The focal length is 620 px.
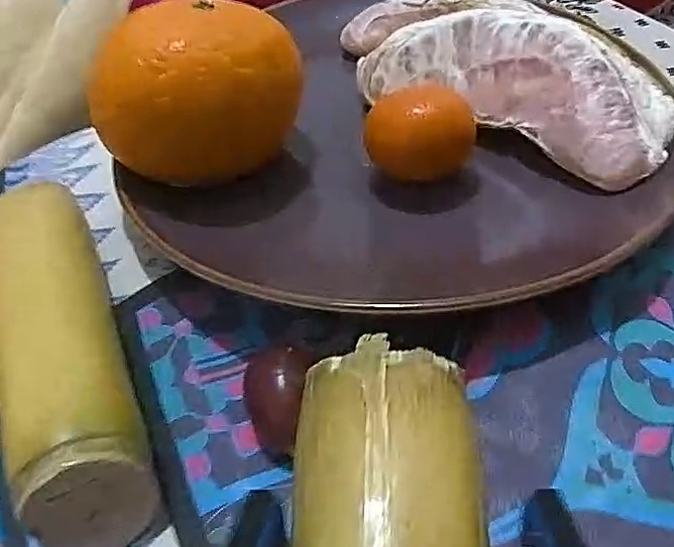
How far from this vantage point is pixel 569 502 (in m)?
0.125

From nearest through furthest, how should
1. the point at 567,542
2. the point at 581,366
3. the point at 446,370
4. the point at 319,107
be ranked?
the point at 567,542
the point at 446,370
the point at 581,366
the point at 319,107

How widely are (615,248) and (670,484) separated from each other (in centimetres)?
6.0

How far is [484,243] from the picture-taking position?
0.564ft

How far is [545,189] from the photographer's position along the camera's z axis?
0.186 m

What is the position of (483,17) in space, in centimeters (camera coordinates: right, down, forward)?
(4.9, -9.2, 20.3)

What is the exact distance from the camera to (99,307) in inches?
6.09

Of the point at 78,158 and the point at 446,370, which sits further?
the point at 78,158

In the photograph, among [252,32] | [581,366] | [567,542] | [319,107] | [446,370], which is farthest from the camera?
[319,107]

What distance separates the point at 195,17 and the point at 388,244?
0.089 meters

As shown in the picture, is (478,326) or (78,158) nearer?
(478,326)

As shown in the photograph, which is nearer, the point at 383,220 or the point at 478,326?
the point at 478,326

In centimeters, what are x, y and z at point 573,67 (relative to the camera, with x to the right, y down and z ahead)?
(7.4, -6.8, 18.3)

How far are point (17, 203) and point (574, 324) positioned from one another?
0.167 meters

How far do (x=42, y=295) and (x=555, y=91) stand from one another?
6.37 inches

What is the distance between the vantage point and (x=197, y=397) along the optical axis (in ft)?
0.509

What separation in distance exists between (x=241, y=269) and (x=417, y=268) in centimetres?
4.6

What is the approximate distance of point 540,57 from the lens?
18.8 centimetres

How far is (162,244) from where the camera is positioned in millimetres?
163

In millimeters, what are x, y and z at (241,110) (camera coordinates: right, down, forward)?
(-27, -47, 171)

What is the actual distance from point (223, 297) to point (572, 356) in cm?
9.7

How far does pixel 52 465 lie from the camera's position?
0.115 meters

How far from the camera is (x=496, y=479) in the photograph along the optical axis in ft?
0.431
